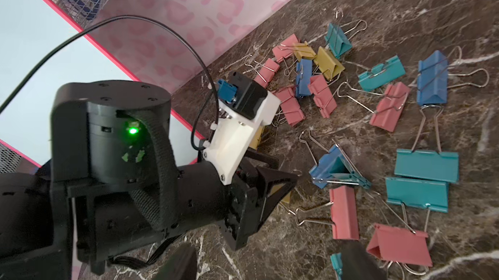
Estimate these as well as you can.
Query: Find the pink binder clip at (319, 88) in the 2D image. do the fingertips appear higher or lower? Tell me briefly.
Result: The fingertips are lower in the 2D image.
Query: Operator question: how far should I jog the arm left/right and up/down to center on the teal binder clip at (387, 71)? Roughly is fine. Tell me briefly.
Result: I'd say 15 cm to the right and 0 cm up.
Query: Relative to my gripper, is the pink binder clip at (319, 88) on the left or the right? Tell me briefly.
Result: Hmm, right.
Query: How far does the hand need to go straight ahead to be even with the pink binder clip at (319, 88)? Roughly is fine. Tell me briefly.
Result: I'd say 24 cm.
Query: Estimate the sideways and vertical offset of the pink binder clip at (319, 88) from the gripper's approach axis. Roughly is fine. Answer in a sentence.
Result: It's 7 cm to the right and 2 cm down in the gripper's frame.
